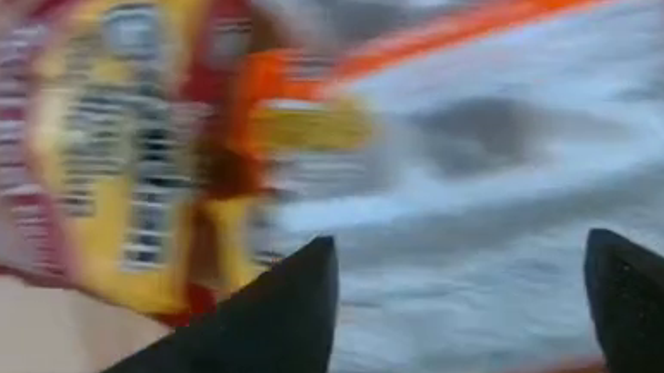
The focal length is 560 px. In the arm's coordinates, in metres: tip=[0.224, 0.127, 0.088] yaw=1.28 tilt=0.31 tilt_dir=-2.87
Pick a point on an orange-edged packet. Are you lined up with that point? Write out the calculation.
Orange-edged packet: at (498, 171)
Spot straight below the gripper: (475, 220)
Offset right in the picture ~ 0.005 m
Offset up in the picture ~ 0.013 m
Picture right, in the arm's axes = (cos(yaw), sin(yaw)) = (cos(1.28), sin(1.28)) = (0.287, 0.958)
Picture up, in the arm's axes = (-sin(yaw), cos(yaw)) = (-0.958, 0.287)
Move = offset right * picture right + offset up * picture up = 0.005 * (0.287, 0.958) + 0.013 * (-0.958, 0.287) = (-0.011, 0.009) m
Goal = tip + move = (0.224, 0.127) + (-0.011, 0.009) = (0.213, 0.136) m
Length of the move = sqrt((-0.011)**2 + 0.009**2) = 0.014 m
Lined up (within 0.02 m)? 0.014 < 0.02, so yes
